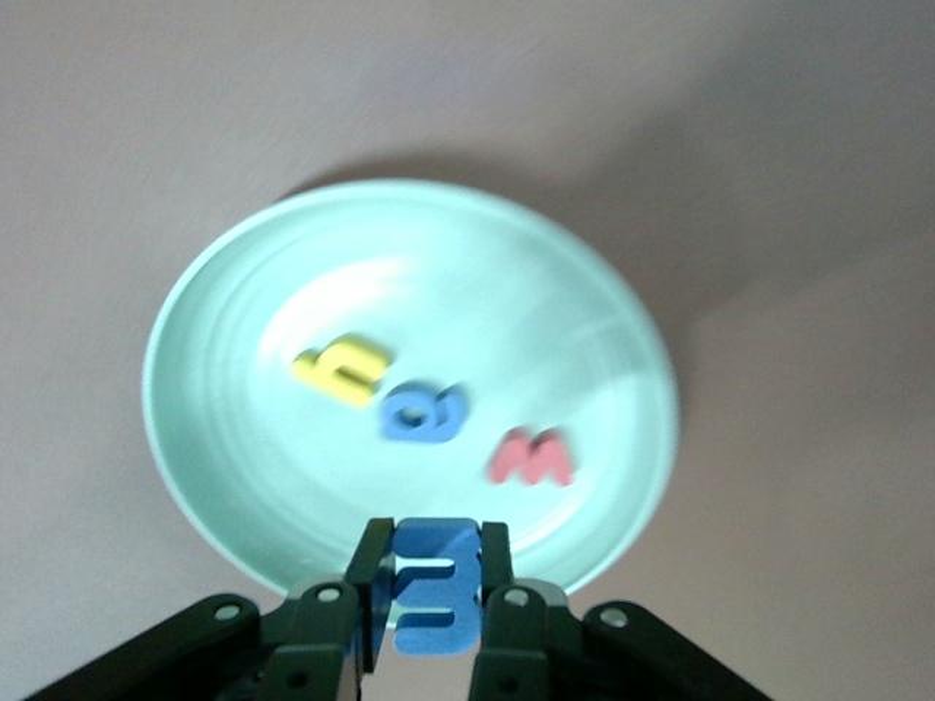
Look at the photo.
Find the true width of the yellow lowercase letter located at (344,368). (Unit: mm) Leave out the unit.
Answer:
28
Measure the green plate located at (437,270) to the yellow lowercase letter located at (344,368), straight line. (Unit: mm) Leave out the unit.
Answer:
55
